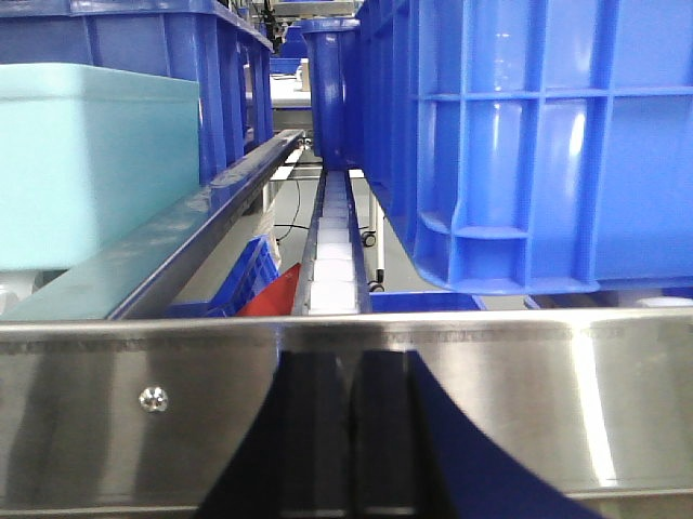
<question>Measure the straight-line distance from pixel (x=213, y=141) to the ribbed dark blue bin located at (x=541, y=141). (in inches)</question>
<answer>14.3</answer>
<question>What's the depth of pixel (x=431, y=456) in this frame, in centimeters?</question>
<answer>7.5</answer>
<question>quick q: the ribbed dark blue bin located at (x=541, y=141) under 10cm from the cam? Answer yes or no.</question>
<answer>no</answer>
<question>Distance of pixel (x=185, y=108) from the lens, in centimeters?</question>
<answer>43.9</answer>
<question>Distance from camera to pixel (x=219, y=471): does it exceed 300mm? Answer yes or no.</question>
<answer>no</answer>
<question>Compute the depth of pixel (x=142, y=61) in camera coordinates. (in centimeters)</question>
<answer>47.1</answer>
